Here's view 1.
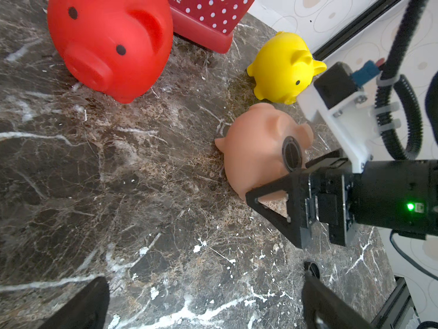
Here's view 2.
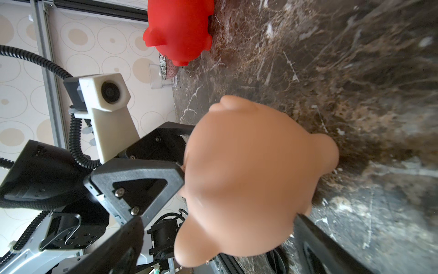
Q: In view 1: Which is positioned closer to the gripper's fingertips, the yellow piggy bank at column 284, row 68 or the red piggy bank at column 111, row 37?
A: red piggy bank
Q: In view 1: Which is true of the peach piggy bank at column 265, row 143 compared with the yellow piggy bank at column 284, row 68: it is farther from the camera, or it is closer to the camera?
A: closer
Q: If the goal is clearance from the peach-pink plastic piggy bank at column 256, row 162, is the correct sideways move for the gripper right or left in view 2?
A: left
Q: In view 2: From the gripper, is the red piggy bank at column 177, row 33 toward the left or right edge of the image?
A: left
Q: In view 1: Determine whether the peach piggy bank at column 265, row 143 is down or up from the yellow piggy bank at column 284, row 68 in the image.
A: down
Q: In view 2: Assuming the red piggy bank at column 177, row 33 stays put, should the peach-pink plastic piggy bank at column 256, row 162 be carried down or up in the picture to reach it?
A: up
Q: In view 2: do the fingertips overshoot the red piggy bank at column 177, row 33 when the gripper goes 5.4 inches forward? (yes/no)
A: No
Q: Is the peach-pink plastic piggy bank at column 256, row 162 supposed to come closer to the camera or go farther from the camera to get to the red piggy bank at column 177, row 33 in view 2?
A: farther
